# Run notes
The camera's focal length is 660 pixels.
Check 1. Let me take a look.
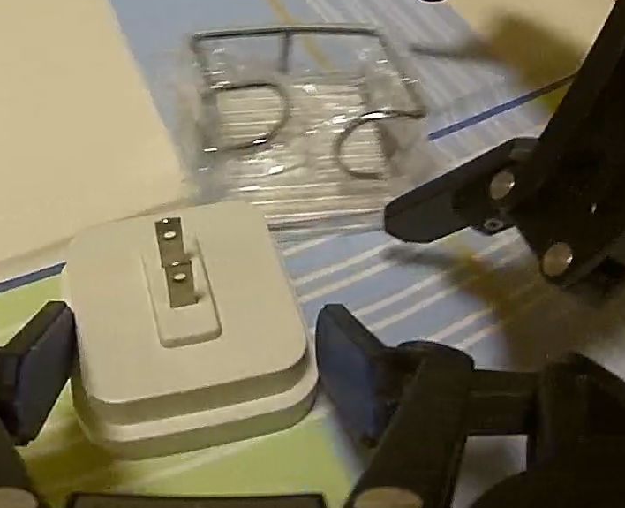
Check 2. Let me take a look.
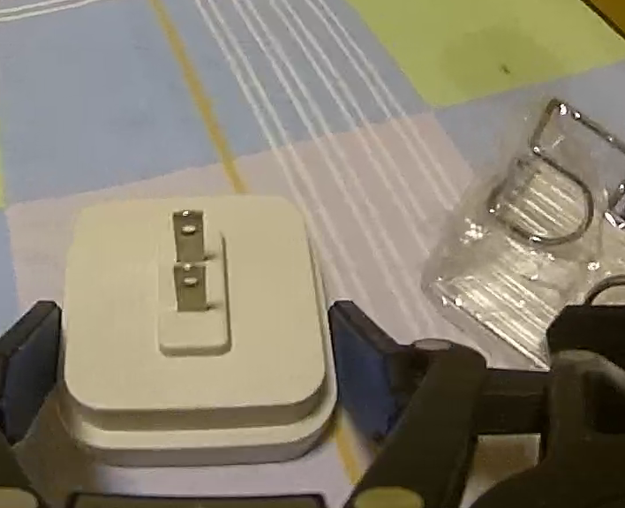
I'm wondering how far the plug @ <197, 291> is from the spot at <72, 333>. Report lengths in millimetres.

That's roughly 27 mm.

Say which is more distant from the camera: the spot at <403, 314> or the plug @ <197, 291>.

It's the spot at <403, 314>.

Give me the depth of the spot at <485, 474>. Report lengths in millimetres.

Its depth is about 157 mm.

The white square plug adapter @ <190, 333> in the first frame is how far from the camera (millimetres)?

Somewhere near 143 mm.

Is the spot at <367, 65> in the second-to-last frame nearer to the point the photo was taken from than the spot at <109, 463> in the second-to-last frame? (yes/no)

No

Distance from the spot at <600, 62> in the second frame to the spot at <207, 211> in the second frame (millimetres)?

Around 197 mm, point to point.

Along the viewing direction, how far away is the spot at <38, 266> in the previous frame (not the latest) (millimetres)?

Looks like 191 mm.

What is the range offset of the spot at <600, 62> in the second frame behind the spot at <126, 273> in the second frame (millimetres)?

Something like 119 mm.

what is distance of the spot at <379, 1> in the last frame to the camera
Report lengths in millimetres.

It's about 260 mm away.

